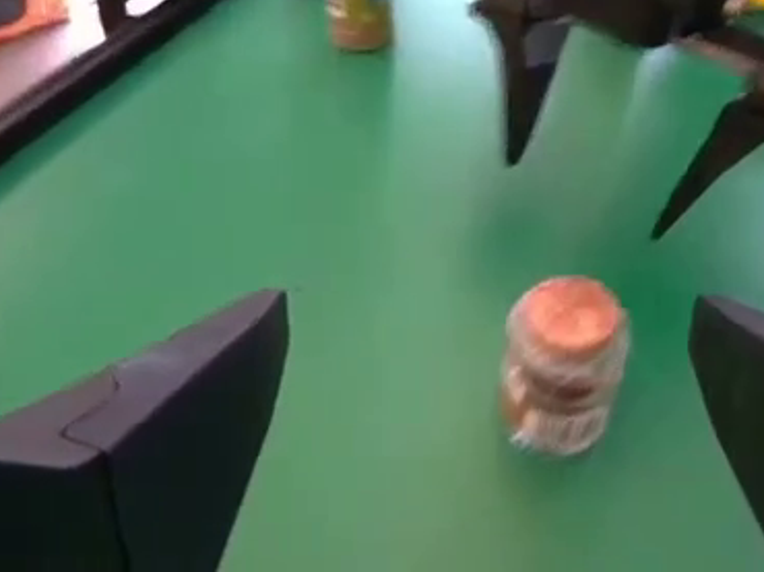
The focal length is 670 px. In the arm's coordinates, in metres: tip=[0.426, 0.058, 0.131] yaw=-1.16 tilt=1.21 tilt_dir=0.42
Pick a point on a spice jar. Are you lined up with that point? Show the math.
Spice jar: at (568, 327)
Going straight down, the gripper lands: below the image
Error right in the image: about 0.030 m
Error up in the image: about 0.059 m
Image right, in the arm's axes = (cos(yaw), sin(yaw)) = (cos(-1.16), sin(-1.16)) = (0.399, -0.917)
Image up, in the arm's axes = (-sin(yaw), cos(yaw)) = (0.917, 0.399)
Move = error right * image right + error up * image up = 0.030 * (0.399, -0.917) + 0.059 * (0.917, 0.399) = (0.066, -0.004) m
Target = tip + move = (0.426, 0.058) + (0.066, -0.004) = (0.492, 0.054) m
Length of the move = sqrt(0.066^2 + (-0.004)^2) = 0.066 m
Lined up (within 0.02 m)? 0.066 >= 0.02, so no
